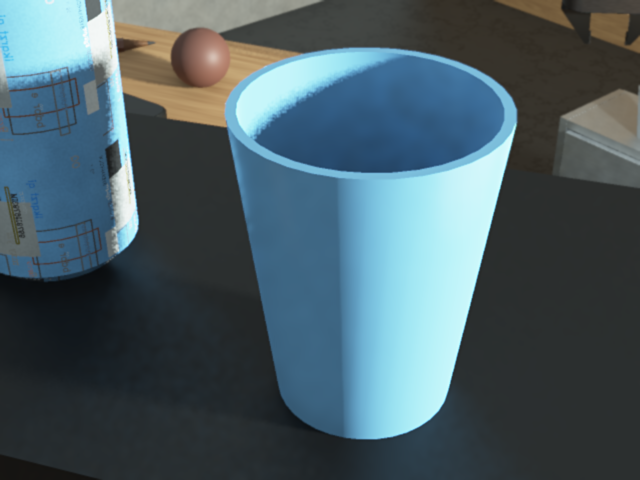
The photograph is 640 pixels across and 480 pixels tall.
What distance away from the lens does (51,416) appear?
30.2 centimetres

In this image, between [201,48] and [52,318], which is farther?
[201,48]

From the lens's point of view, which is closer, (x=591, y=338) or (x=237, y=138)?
(x=237, y=138)

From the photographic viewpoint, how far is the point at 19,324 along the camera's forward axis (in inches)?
13.34

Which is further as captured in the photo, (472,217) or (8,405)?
(8,405)

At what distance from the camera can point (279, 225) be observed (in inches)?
9.93

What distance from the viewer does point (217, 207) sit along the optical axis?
0.40 meters

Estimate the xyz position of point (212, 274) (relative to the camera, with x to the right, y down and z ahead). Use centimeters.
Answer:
(-3.8, 1.2, 36.2)

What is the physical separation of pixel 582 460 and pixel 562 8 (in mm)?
842

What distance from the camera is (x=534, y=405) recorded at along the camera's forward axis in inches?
12.03

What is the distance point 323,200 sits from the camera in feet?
0.78

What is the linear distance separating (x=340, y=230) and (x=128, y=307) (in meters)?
0.13

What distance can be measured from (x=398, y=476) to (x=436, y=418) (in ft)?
0.09

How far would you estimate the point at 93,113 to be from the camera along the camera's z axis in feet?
1.08

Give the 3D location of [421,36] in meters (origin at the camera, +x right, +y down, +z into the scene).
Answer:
(0.401, -0.804, 3.996)

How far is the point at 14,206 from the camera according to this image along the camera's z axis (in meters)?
0.34

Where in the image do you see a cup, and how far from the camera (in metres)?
[367, 238], 0.244 metres

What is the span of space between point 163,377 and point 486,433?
0.331 ft
